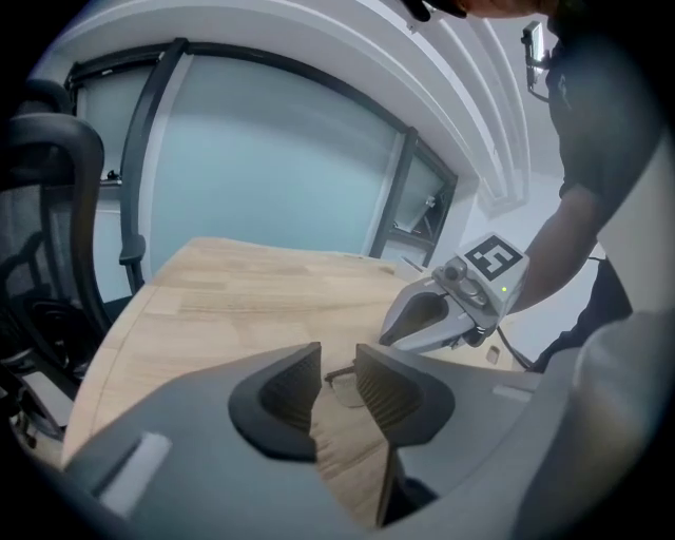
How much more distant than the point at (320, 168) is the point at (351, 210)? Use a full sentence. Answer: Subtracting the depth of the point at (320, 168) from that of the point at (351, 210) gives 0.249 m.
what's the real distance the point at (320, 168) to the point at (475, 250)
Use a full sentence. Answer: The actual distance between the point at (320, 168) and the point at (475, 250) is close to 1.058 m.
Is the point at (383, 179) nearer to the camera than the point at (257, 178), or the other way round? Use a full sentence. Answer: Comparing the point at (257, 178) and the point at (383, 179), the smaller distance from the camera belongs to the point at (257, 178).
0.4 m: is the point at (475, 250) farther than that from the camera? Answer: No
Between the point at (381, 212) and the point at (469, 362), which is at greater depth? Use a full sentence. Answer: Comparing the point at (381, 212) with the point at (469, 362), the object at greater depth is the point at (381, 212).
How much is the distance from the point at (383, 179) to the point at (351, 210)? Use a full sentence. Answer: The straight-line distance between the point at (383, 179) and the point at (351, 210) is 0.405 m.
